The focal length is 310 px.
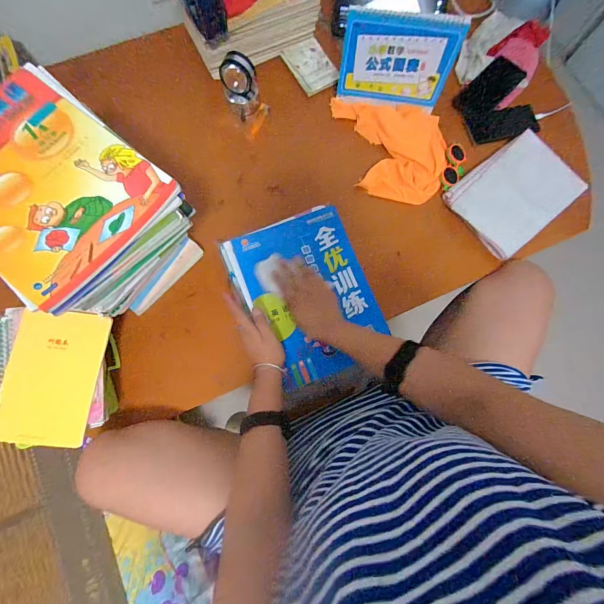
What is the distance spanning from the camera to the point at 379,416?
1.387 feet

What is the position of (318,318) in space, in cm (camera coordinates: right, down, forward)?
(2.8, 2.8, 53.6)

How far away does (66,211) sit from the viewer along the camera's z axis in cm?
36.9

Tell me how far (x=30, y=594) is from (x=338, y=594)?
1.115 m

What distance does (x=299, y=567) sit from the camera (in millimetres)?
231

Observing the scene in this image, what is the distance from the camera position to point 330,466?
0.365 metres

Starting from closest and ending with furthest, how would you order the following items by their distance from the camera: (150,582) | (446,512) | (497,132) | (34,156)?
(446,512) < (34,156) < (497,132) < (150,582)

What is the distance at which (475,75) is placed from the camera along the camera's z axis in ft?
2.171

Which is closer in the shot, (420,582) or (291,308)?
(420,582)

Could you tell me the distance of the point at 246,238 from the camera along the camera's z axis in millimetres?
563

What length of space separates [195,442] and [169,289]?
287mm

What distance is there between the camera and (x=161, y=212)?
1.262ft

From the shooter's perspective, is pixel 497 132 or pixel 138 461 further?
pixel 497 132

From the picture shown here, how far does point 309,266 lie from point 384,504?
396mm

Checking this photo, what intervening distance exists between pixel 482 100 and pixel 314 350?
650 mm

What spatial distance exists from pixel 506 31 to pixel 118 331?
0.995 m

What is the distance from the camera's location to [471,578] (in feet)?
0.577

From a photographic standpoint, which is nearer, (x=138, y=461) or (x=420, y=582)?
(x=420, y=582)

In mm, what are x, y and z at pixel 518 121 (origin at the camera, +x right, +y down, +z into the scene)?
(448, -372, 633)

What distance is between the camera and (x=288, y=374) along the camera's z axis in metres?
0.526

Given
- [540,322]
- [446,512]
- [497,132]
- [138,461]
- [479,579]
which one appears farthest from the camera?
[497,132]

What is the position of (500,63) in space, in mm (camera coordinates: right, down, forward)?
(421, -506, 652)

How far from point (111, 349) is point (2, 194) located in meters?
0.289
